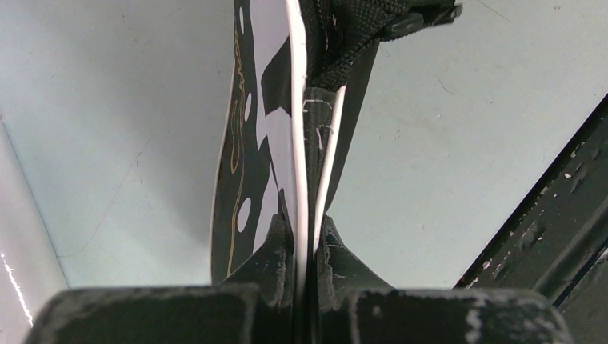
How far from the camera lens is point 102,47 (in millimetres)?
370

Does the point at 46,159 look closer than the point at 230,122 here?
No

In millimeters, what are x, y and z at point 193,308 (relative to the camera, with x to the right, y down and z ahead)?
(-11, 13, 33)

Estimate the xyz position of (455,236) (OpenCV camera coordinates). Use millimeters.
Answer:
(127, 54, 282)

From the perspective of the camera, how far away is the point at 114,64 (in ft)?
1.197

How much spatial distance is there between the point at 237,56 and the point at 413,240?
23.4cm

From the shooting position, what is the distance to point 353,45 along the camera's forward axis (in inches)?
3.96

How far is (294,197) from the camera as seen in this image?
0.329 ft

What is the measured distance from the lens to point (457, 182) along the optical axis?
28.5cm

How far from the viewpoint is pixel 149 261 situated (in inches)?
13.40

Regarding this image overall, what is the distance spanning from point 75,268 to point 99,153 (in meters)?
0.122

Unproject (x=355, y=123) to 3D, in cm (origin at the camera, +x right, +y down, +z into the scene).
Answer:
(4.6, -4.3, 30.6)

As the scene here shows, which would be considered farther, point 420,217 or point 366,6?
point 420,217

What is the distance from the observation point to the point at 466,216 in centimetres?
28.1

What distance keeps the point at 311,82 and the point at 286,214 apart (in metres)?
0.040

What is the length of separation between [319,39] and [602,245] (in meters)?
0.290

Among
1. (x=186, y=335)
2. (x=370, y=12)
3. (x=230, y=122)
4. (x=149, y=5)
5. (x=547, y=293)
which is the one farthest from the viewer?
(x=149, y=5)

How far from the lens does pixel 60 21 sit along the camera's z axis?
0.384m

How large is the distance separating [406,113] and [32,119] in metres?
0.394

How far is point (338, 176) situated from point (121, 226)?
0.226 metres

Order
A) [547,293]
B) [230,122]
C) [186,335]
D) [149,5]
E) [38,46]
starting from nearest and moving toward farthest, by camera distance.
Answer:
[186,335], [547,293], [230,122], [149,5], [38,46]

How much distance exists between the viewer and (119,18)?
14.50 inches

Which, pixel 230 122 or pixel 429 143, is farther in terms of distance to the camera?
pixel 230 122
